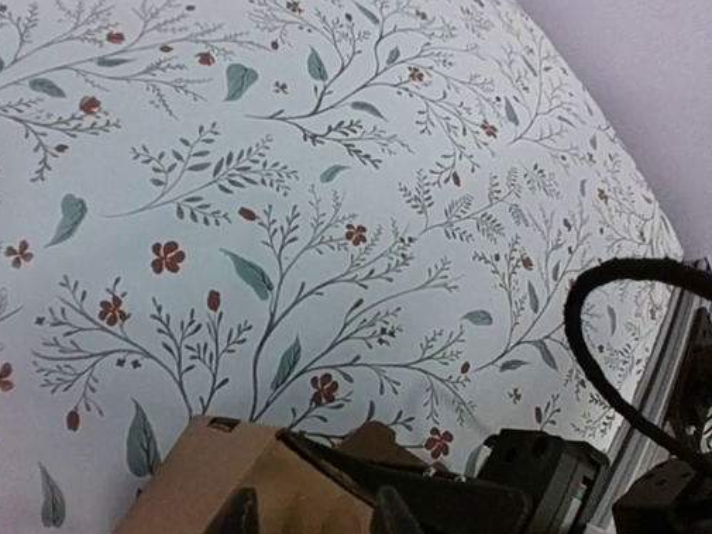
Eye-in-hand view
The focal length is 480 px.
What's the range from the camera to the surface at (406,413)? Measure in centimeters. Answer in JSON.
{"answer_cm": 24.2}
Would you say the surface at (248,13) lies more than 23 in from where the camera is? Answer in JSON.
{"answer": false}
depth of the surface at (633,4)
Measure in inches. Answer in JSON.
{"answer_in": 18.8}
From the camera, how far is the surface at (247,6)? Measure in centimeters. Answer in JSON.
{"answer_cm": 29.1}
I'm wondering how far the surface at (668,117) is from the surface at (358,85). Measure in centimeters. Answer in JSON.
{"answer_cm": 46.0}
